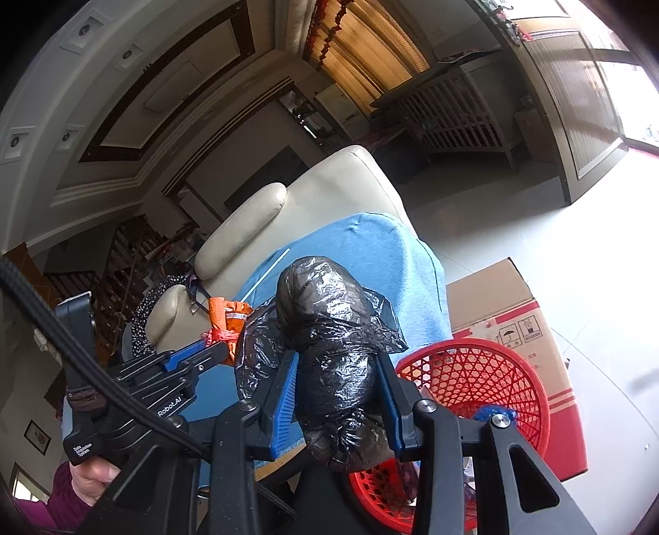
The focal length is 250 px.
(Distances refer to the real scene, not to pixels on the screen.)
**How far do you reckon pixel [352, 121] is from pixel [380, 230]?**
4.339 m

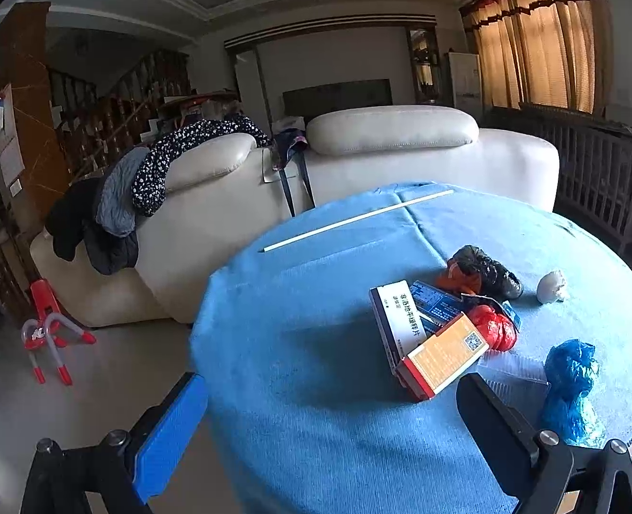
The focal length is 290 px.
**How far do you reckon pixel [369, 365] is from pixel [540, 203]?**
0.926 m

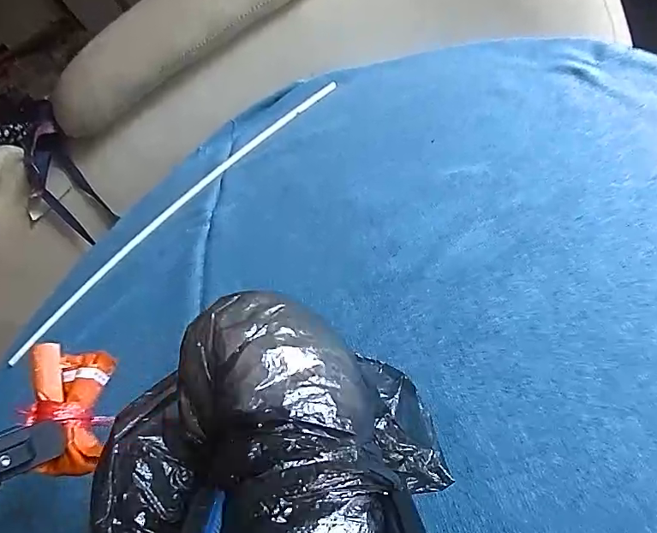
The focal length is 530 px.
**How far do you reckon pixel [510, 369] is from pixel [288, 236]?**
0.237 m

